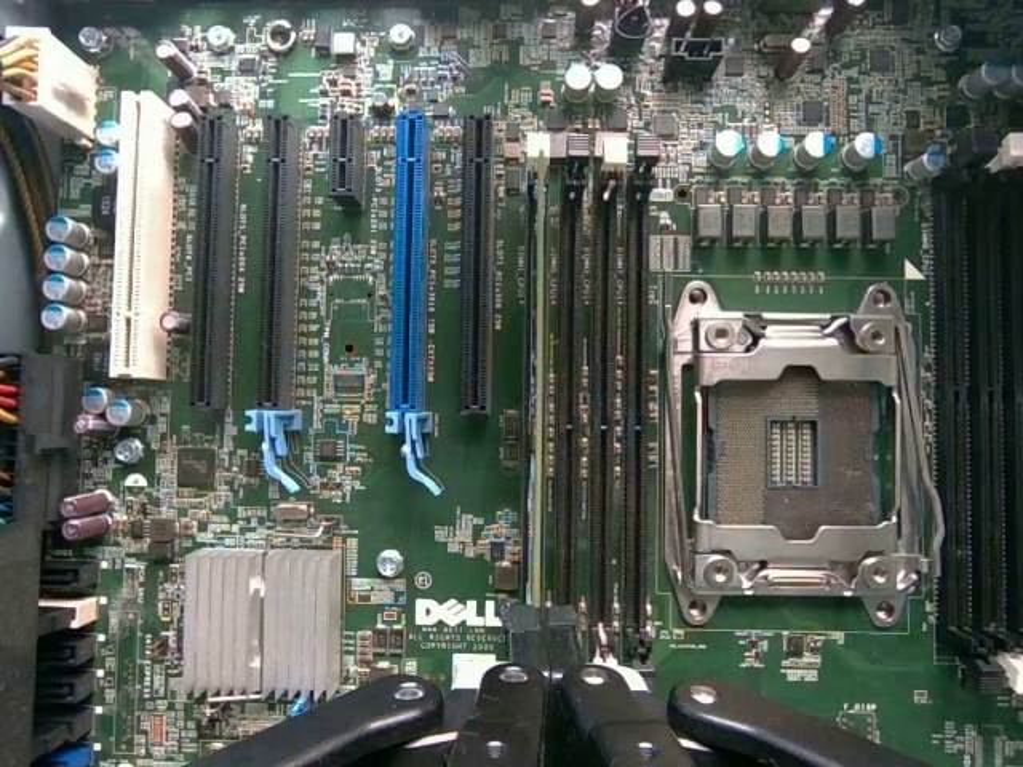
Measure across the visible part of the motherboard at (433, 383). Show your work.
Real size ≈ 26.6 cm
Endpoints: (85, 383), (955, 383)
Apparent size = 955 - 85 = 870 px
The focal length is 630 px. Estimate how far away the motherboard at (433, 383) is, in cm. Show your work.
Distance from the camera = focal length · real size / apparent size = 630 · 26.6 / 870 = 19.3 cm
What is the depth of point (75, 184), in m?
0.20
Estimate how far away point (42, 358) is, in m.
0.18
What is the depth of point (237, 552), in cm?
18.8
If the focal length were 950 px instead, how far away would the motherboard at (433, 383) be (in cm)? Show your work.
Distance from the camera = focal length · real size / apparent size = 950 · 26.6 / 870 = 29.0 cm
